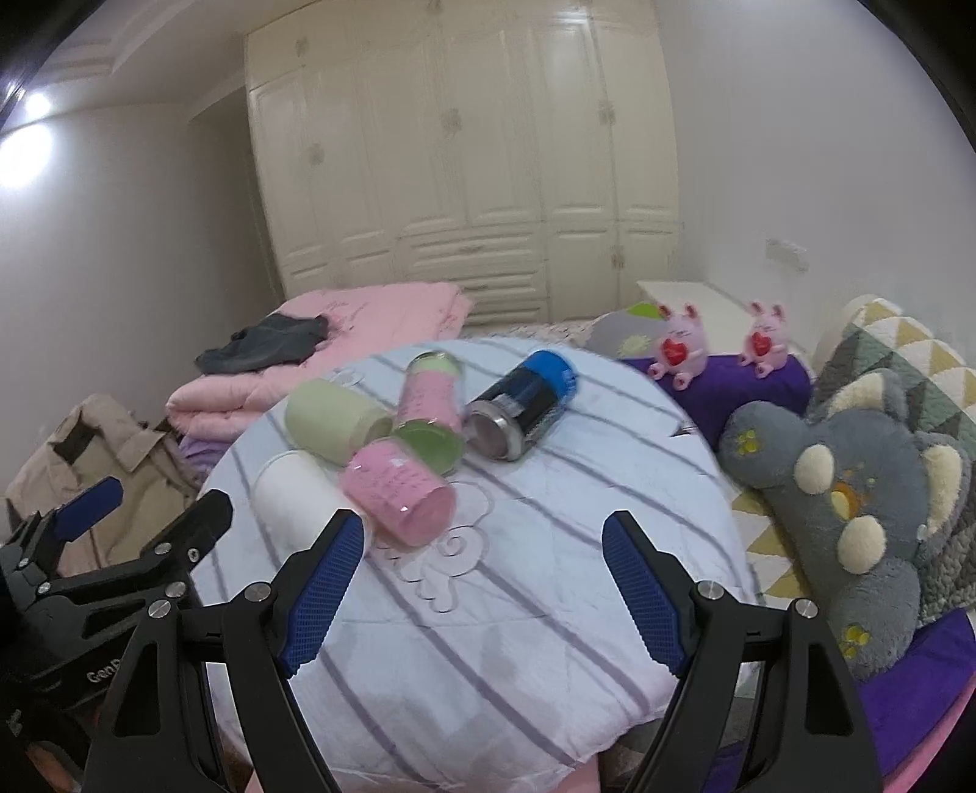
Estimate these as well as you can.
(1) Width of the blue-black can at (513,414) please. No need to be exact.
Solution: 62 millimeters, roughly.
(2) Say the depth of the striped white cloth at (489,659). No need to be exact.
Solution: I'd estimate 192 millimeters.
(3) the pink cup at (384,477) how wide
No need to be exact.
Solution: Roughly 53 millimeters.
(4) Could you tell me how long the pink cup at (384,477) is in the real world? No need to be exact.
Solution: close to 89 millimeters
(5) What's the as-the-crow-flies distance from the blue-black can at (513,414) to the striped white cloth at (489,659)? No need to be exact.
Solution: Best guess: 192 millimeters.
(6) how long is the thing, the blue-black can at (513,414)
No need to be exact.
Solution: Best guess, 124 millimeters.
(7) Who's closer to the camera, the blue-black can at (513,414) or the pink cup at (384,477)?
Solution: The pink cup is closest.
